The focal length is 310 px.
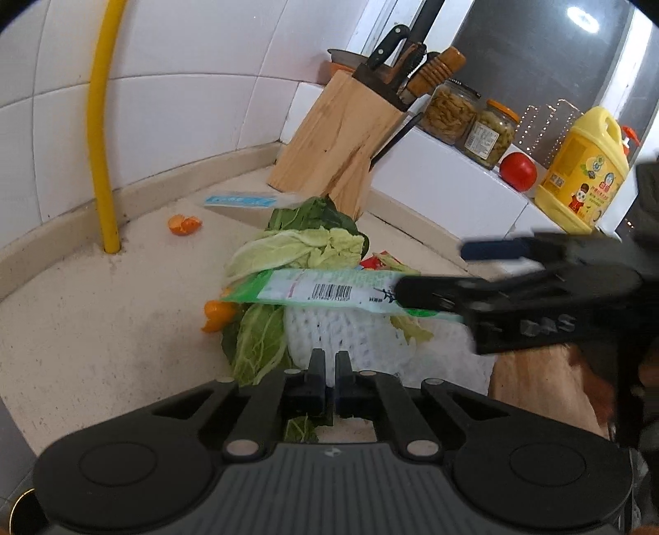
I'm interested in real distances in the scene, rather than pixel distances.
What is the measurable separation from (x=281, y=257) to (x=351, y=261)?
2.52 inches

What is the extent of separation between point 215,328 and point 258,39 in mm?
374

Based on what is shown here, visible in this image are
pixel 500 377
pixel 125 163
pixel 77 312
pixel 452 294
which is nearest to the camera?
pixel 452 294

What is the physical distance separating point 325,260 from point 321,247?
1.3cm

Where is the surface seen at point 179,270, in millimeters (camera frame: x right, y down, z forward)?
(-146, -13, 279)

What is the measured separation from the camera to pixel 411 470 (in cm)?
5.1

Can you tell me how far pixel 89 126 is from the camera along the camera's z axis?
7.18 inches

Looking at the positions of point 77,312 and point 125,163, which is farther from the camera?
point 125,163

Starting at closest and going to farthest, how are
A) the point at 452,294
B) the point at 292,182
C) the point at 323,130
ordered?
1. the point at 452,294
2. the point at 323,130
3. the point at 292,182

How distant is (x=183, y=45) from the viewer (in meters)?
0.222

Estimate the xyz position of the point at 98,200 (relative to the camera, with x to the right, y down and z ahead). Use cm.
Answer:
(-21.9, -8.0, 22.5)

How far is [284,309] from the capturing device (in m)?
0.220

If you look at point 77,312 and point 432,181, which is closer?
point 77,312

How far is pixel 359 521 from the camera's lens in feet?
0.124

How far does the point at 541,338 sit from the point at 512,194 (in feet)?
1.404

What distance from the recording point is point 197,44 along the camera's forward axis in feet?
0.779

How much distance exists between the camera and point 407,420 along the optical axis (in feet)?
0.221

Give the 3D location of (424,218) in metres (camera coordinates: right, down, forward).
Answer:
(0.170, -0.112, 0.498)

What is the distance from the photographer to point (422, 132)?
449 millimetres

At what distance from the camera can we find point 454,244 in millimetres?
488

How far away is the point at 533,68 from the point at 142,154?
0.660 metres

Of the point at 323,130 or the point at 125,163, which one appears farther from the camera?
the point at 323,130

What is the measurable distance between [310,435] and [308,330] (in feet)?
0.249
